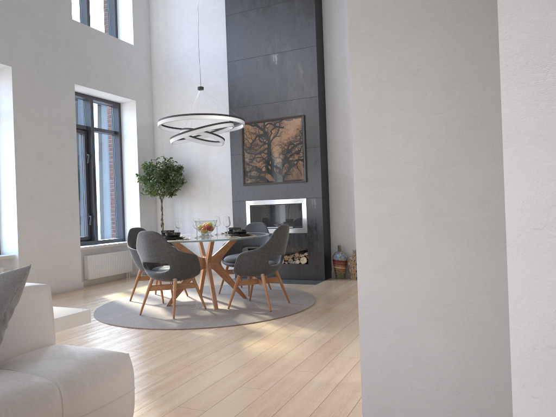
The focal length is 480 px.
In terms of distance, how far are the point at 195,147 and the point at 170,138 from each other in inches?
111

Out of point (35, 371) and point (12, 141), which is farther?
point (12, 141)

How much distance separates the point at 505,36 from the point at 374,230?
1.42 m

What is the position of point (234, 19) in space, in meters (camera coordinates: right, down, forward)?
(-0.68, -2.95, 7.54)

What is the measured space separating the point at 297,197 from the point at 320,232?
62 cm

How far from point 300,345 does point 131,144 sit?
5713mm

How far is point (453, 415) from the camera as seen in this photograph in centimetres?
201

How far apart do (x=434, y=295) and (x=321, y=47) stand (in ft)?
19.2

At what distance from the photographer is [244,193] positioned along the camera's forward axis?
24.6 feet

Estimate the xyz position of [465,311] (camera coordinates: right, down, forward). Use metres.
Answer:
(0.77, 0.43, 1.99)

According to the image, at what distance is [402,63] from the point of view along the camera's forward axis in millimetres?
2077

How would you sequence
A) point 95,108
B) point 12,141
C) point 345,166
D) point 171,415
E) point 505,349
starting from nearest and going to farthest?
point 505,349 < point 171,415 < point 12,141 < point 345,166 < point 95,108

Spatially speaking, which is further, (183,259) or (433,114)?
(183,259)

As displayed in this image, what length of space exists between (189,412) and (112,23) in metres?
7.60

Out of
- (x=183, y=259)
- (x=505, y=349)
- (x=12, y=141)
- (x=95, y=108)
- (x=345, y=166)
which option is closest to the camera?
(x=505, y=349)

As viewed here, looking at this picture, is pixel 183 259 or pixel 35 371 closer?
pixel 35 371

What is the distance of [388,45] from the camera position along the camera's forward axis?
6.89 ft

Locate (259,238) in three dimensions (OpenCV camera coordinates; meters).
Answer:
(-0.25, 0.40, 6.39)

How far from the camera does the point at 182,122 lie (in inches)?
330

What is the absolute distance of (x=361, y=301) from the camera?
2168mm

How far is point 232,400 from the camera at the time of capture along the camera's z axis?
2686 mm

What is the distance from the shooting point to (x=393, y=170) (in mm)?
2098

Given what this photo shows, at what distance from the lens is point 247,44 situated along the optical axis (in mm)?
7448
